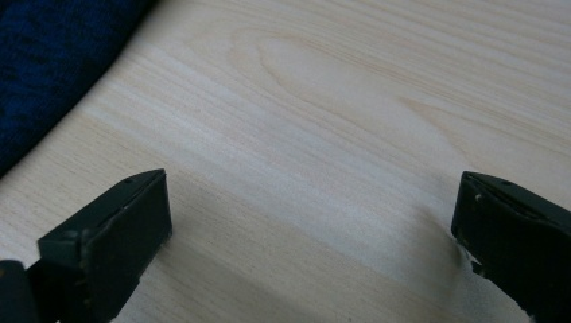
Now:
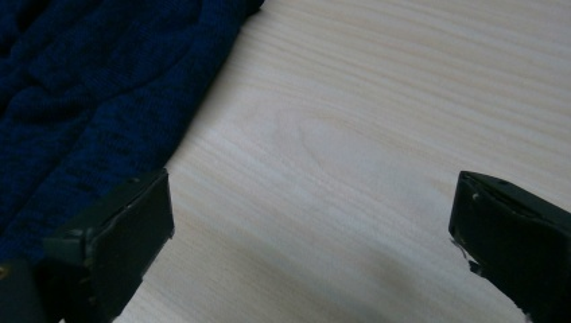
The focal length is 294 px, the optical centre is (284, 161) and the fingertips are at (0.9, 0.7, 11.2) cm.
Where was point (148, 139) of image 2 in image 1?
[72, 47]
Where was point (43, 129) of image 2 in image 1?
out of view
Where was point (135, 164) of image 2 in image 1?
[53, 74]
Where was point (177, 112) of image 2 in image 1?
[109, 17]
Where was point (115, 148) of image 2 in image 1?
[26, 55]
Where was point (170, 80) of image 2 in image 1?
out of view
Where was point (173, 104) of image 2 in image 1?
[104, 6]
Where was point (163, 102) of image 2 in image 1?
[91, 4]
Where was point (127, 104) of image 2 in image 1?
[43, 4]
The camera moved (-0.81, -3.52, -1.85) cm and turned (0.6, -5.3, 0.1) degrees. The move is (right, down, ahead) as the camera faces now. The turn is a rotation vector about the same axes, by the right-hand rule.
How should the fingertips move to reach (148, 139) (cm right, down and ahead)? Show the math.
In image 1: (72, 47)
Lens distortion: small
With the camera's turn undone = (72, 47) rotated by (-0.6, 5.3, -0.1) degrees = (111, 57)
Parallax in y = 57 - 139 = -82 px
Pixels from centre = 57 - 161 = -104 px
Depth = (focal length · move down - pixels from centre · move ahead) / parallax = (294 · (-3.52) - (-104) · (-1.85)) / (-82) = (-1034.88 - 192.4) / (-82) = -1227.28 / (-82) = 15.0 cm
Right of the camera = (x - centre x) · depth / focal length = (148 - 284) · 15.0 / 294 = -6.9 cm
Down from the camera = (y - centre y) · depth / focal length = (139 - 161) · 15.0 / 294 = -1.1 cm
From the fingertips = (right, down, depth) - fingertips = (-6.9, -1.1, 15.0) - (0.9, 0.7, 11.2) = (-7.8, -1.8, 3.8) cm
Between the fingers? no
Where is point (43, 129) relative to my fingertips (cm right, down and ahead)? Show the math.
In image 1: out of view, so can't triangulate
Depth ≈ 15.3 cm
Right of the camera ≈ -12.7 cm
Down from the camera ≈ -1.7 cm
From the fingertips = (right, down, depth) - fingertips = (-12.7, -1.7, 15.3) - (0.9, 0.7, 11.2) = (-13.6, -2.4, 4.1) cm
Between the fingers? no
